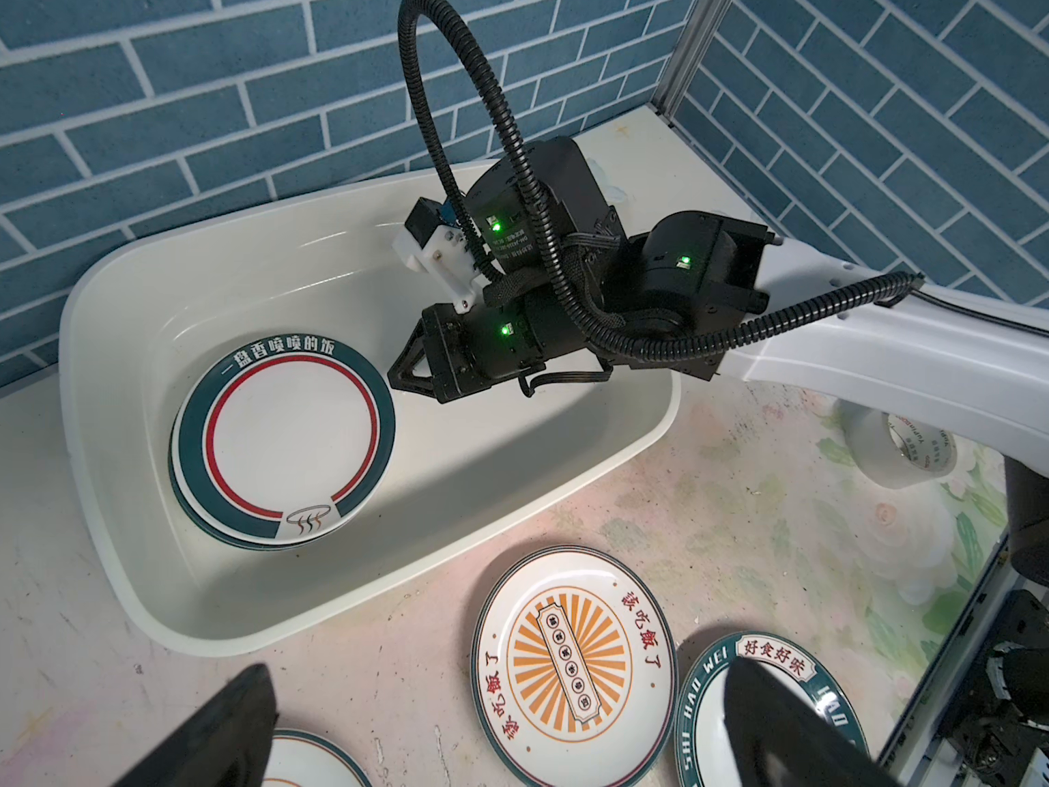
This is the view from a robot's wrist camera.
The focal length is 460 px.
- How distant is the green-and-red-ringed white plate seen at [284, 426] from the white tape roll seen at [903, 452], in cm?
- Around 68.5 centimeters.
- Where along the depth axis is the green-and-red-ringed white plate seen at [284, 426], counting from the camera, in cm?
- 42.1 centimeters, roughly.
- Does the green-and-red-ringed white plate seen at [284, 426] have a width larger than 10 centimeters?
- yes
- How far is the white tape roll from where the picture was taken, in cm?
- The white tape roll sits about 53.8 centimeters away.
